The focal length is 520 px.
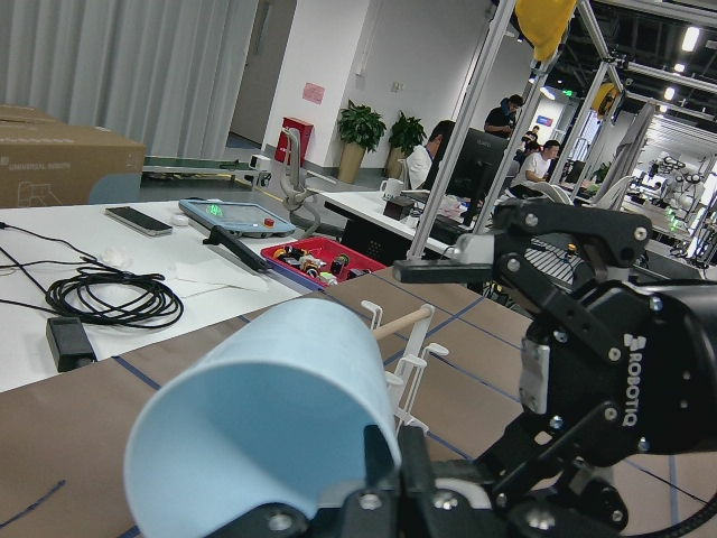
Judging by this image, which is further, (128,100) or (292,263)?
(128,100)

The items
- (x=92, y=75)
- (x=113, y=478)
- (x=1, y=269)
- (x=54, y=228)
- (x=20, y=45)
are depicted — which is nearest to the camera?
(x=113, y=478)

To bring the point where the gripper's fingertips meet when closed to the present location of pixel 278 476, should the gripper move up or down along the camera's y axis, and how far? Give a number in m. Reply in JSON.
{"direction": "down", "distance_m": 0.020}

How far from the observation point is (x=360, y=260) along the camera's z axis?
150.0 cm

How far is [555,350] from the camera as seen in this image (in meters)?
0.229

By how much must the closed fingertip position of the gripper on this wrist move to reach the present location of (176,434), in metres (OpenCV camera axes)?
(-0.074, -0.003, 0.014)

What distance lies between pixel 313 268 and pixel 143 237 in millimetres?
416

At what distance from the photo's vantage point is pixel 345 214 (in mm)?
2268

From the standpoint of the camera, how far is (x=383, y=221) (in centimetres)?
216.0

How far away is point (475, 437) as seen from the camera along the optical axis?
777mm

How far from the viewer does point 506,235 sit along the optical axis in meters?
0.218

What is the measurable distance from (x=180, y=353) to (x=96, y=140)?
2680 millimetres

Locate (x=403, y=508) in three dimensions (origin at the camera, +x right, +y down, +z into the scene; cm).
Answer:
(1.0, 5.8, 12.8)

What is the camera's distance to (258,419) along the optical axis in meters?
0.202

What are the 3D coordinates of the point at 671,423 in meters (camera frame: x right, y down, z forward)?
(0.134, 0.066, 0.224)

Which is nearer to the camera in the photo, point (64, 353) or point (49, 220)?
point (64, 353)

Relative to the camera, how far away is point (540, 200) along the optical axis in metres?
0.218

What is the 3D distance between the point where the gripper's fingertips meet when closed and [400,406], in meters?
0.624

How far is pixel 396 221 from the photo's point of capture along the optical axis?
221.8cm

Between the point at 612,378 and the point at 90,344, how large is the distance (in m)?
0.754

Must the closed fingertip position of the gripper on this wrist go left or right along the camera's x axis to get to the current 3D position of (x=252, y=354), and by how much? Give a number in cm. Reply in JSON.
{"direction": "left", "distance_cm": 4.4}

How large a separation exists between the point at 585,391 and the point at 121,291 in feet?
3.073

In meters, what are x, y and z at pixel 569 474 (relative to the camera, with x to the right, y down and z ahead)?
(0.095, 0.092, 0.236)

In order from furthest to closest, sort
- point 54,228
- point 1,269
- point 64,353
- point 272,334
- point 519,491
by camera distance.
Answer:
1. point 54,228
2. point 1,269
3. point 64,353
4. point 519,491
5. point 272,334

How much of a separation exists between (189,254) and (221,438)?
112.0cm

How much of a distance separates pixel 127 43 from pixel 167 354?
3643mm

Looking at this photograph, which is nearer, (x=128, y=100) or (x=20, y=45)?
(x=20, y=45)
